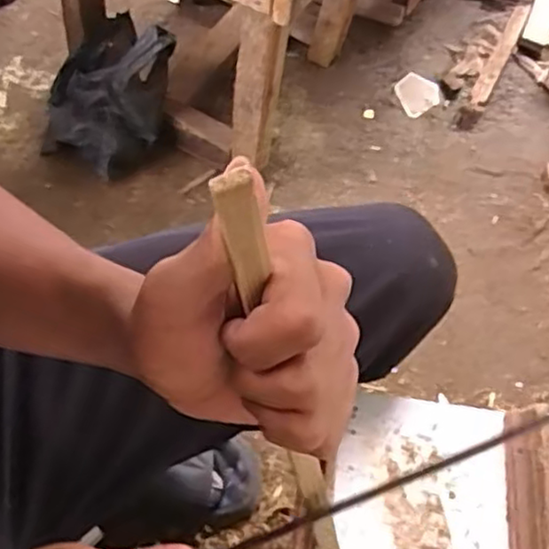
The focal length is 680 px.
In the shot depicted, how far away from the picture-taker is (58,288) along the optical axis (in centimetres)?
31.7

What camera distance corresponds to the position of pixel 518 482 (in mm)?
543

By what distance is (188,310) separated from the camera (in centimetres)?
22.9

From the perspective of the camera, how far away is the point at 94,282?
309 mm

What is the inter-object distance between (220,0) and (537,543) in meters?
1.112

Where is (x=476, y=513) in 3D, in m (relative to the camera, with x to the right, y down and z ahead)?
(0.153, 0.181, 0.540)

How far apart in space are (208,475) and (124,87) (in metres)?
0.588

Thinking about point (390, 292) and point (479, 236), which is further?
point (479, 236)

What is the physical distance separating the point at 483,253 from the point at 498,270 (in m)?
0.034

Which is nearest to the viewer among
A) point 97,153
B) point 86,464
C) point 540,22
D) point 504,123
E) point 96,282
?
point 96,282

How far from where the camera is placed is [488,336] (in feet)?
3.194

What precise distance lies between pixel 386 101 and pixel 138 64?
45.4 centimetres

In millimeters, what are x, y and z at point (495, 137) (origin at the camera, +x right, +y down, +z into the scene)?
(383, -240, 1190)

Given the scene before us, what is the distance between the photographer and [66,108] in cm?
104.9

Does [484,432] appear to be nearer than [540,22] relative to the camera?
Yes

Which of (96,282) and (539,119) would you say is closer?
(96,282)

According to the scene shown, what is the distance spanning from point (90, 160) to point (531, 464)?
76.6 centimetres

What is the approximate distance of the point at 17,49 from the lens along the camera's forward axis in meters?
1.239

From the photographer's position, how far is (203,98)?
1135mm

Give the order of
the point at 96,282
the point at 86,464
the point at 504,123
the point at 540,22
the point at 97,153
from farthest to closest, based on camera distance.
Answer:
the point at 540,22 → the point at 504,123 → the point at 97,153 → the point at 86,464 → the point at 96,282

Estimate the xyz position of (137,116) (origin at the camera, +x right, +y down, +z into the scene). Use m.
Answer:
(-0.212, -0.245, 1.032)

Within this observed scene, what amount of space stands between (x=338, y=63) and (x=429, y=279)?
2.648 feet

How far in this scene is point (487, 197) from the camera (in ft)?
3.624
